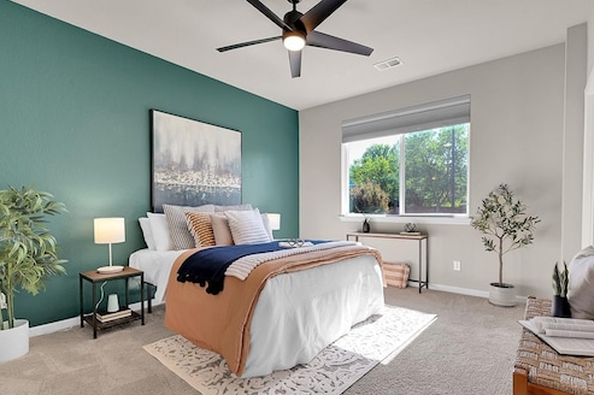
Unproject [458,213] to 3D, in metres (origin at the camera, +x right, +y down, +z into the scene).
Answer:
(2.10, 0.22, 4.04)

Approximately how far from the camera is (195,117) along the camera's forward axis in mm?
4115

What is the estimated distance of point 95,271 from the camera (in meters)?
2.97

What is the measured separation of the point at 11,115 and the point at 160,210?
149cm

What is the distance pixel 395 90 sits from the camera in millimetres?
4545

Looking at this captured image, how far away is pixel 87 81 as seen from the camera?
127 inches

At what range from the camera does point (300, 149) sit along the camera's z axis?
5701 millimetres

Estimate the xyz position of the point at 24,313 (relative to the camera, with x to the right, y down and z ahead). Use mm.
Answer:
(-2343, 1010, 2745)

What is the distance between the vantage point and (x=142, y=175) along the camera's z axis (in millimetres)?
3593

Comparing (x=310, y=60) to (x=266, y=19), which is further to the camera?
(x=310, y=60)

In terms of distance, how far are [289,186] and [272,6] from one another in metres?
3.06

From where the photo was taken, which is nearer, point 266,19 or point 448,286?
point 266,19

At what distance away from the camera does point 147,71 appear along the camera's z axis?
3668 millimetres

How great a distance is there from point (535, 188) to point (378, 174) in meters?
1.99

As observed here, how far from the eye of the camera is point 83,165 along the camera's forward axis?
3163mm

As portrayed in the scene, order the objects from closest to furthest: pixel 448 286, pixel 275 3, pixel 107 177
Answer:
pixel 275 3
pixel 107 177
pixel 448 286

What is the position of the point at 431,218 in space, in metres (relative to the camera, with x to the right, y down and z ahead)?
(1.81, 0.29, 4.16)

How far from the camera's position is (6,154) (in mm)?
2726

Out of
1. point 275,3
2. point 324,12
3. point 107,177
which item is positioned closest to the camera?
point 324,12

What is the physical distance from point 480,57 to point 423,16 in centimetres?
126

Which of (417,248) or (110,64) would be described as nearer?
(110,64)

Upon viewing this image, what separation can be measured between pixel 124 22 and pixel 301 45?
5.79ft

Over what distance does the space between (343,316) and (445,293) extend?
203 cm
